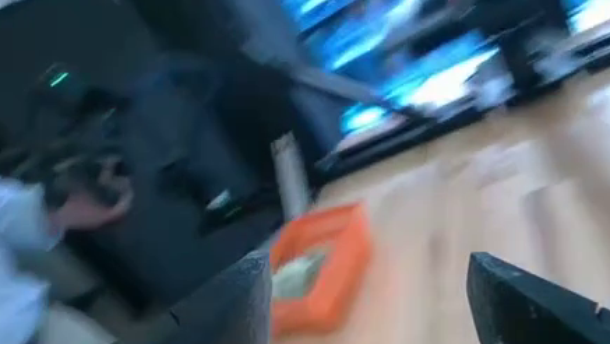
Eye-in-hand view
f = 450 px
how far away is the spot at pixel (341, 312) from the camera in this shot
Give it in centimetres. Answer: roughly 45.8 cm
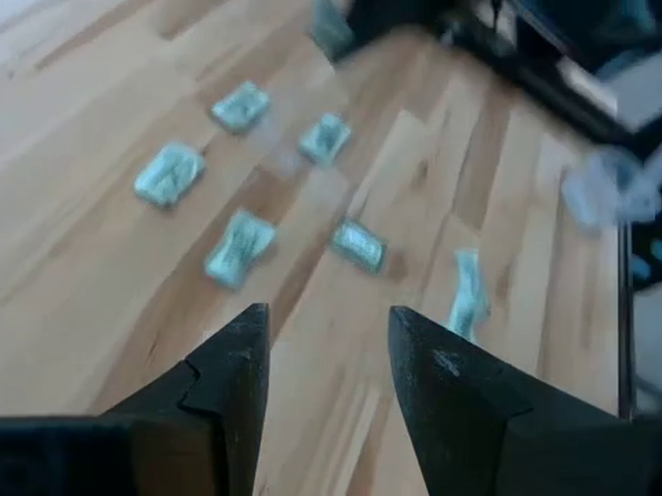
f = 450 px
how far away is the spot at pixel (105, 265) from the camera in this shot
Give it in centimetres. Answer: roughly 28.4 cm
